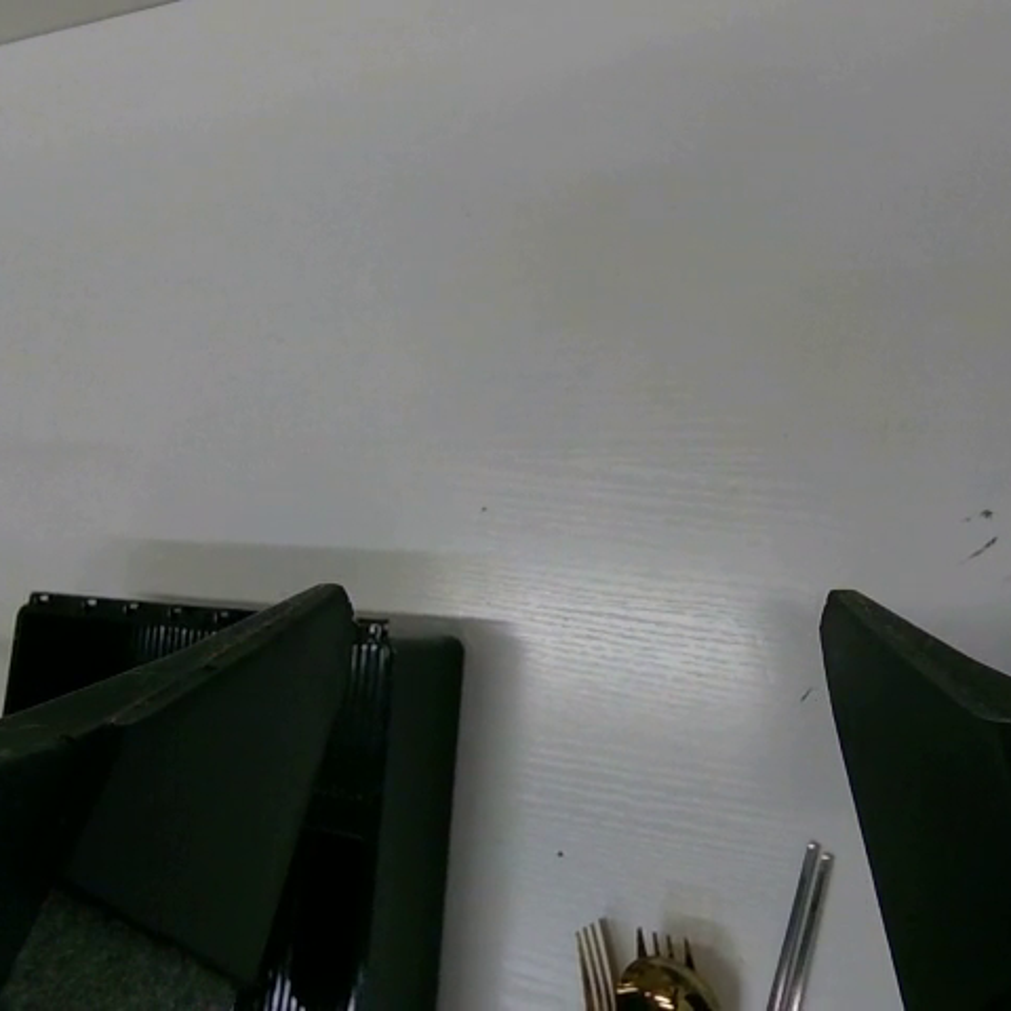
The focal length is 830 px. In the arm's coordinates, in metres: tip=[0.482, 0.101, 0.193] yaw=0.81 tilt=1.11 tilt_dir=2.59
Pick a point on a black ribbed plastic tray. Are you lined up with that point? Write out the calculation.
Black ribbed plastic tray: pixel (354, 942)
Going straight down, the gripper lands at: (779, 636)
Gap right in the image ≈ -0.146 m
Gap up in the image ≈ -0.110 m
Image right, in the arm's axes = (cos(yaw), sin(yaw)) = (cos(0.81), sin(0.81)) = (0.689, 0.724)
Image up, in the arm's axes = (-sin(yaw), cos(yaw)) = (-0.724, 0.689)
Move = gap right × image right + gap up × image up = -0.146 × (0.689, 0.724) + (-0.110) × (-0.724, 0.689) = (-0.021, -0.181) m
Target = tip + move = (0.482, 0.101) + (-0.021, -0.181) = (0.461, -0.080) m
Distance to move = √((-0.021)² + (-0.181)²) = 0.182 m
Lined up (within 0.02 m)? 0.182 ≥ 0.02, so no
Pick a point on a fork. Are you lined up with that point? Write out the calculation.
Fork: pixel (592, 957)
Going straight down, the gripper lands at: (779, 636)
Gap right in the image ≈ -0.074 m
Gap up in the image ≈ -0.121 m
Image right, in the arm's axes = (cos(yaw), sin(yaw)) = (cos(0.81), sin(0.81)) = (0.689, 0.724)
Image up, in the arm's axes = (-sin(yaw), cos(yaw)) = (-0.724, 0.689)
Move = gap right × image right + gap up × image up = -0.074 × (0.689, 0.724) + (-0.121) × (-0.724, 0.689) = (0.037, -0.137) m
Target = tip + move = (0.482, 0.101) + (0.037, -0.137) = (0.519, -0.036) m
Distance to move = √(0.037² + (-0.137)²) = 0.142 m
Lined up (within 0.02 m)? 0.142 ≥ 0.02, so no
